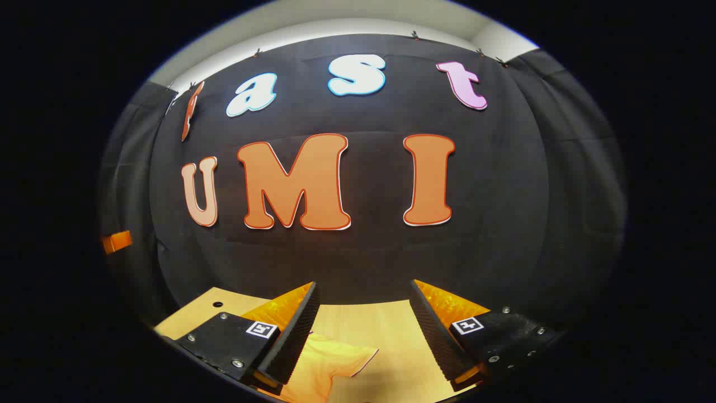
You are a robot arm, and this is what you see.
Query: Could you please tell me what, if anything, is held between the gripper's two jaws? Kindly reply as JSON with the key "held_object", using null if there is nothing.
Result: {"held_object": null}
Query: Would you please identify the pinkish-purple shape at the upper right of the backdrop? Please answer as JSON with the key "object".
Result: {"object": "a cut-out letter t"}
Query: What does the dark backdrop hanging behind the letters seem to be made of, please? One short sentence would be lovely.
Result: It seems to be made of black fabric.
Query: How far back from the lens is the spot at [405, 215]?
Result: 503 mm
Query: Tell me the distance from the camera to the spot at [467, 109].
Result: 433 mm
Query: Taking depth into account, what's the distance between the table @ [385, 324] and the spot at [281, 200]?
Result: 574 mm
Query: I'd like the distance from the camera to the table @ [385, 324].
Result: 473 mm
